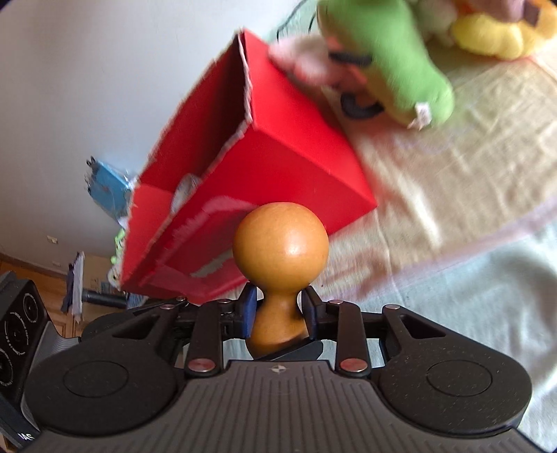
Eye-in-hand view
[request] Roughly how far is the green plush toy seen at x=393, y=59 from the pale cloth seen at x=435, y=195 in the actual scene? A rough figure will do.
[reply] Roughly 0.10 m
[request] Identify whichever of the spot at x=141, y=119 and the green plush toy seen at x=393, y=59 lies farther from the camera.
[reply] The spot at x=141, y=119
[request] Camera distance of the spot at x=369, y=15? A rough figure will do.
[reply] Roughly 0.12 m
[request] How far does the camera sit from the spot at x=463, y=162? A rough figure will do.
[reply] Roughly 0.15 m
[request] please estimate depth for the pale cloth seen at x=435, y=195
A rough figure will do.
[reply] Roughly 0.17 m
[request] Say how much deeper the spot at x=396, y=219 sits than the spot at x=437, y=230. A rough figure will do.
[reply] Roughly 0.03 m
